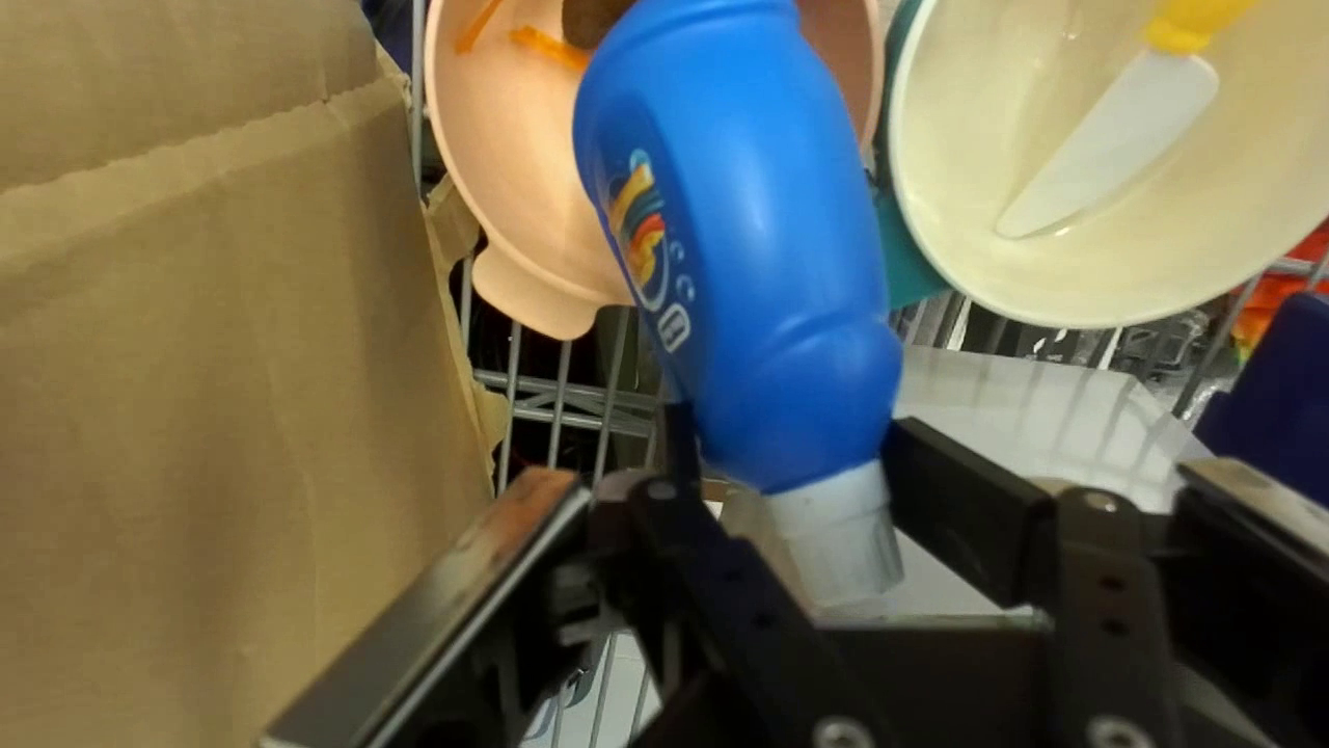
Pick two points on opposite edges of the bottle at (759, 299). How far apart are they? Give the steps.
True span: about 5.1 cm
Edge pixels: (653, 345), (880, 249)
Apparent span = sqrt((880 - 653)^2 + (345 - 249)^2) = 246 px
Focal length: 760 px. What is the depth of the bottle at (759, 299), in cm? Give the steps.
Depth = focal length * true span / apparent span = 760 * 5.1 / 246 = 15.8 cm
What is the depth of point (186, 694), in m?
0.16
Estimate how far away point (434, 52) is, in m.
0.20
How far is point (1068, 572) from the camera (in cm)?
9.6
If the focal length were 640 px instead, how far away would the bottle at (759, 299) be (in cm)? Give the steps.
Depth = focal length * true span / apparent span = 640 * 5.1 / 246 = 13.3 cm
